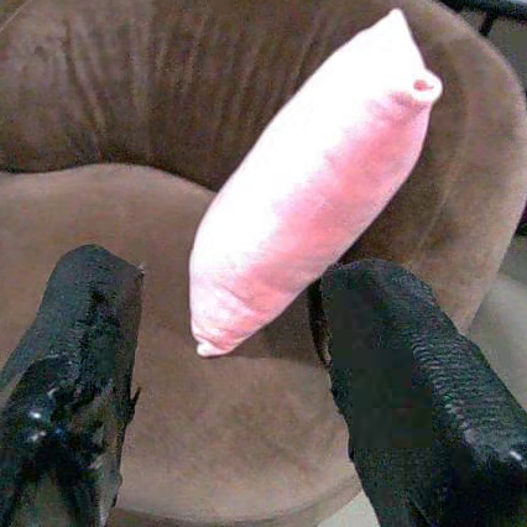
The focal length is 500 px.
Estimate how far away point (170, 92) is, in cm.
84.2
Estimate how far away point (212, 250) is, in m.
0.570
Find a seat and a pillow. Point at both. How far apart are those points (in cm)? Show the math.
Seat: pixel (118, 84), depth ~ 85.4 cm
Pillow: pixel (330, 161), depth ~ 45.4 cm
Difference across the image ~ 31.5 cm
Depth difference = 85.4 - 45.4 = 40.0 cm
Distance = sqrt(difference across the image**2 + depth difference**2) = sqrt(31.5**2 + 40.0**2) = 50.9 cm
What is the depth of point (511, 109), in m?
0.558
